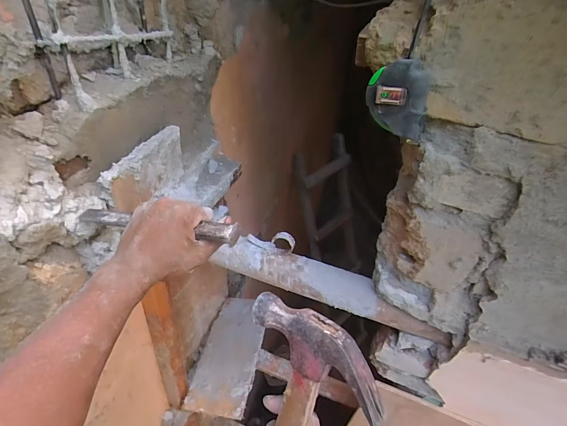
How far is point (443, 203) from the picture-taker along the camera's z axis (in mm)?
417

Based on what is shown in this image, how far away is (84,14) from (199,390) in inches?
36.07

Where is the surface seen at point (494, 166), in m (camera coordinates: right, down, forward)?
(0.244, -0.054, 0.369)

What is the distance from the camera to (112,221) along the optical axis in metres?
0.43

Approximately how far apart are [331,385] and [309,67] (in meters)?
1.31

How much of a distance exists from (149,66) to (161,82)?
4.9cm

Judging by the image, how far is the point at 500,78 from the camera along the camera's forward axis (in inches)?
13.38

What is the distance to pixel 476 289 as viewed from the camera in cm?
48.1

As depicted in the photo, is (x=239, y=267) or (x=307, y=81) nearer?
(x=239, y=267)

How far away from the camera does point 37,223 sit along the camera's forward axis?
1.365 feet

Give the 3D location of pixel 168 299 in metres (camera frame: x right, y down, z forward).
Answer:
(-0.238, 0.178, 0.659)

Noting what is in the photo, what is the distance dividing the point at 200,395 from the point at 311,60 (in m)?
1.42

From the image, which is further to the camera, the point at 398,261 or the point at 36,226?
the point at 398,261

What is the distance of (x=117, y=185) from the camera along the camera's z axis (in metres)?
0.52

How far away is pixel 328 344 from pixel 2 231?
404mm

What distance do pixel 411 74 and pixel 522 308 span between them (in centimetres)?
36.5

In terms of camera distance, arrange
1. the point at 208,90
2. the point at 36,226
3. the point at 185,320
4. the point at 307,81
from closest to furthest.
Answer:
the point at 36,226 → the point at 208,90 → the point at 185,320 → the point at 307,81

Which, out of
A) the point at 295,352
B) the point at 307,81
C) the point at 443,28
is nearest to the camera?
the point at 295,352

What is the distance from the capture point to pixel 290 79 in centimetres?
133.9

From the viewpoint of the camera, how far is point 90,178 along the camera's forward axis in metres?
0.52

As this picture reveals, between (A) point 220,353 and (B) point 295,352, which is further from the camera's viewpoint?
(A) point 220,353

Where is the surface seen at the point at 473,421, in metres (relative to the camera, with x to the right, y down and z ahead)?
(0.384, 0.421, 0.644)

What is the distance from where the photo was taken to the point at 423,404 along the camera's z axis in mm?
673
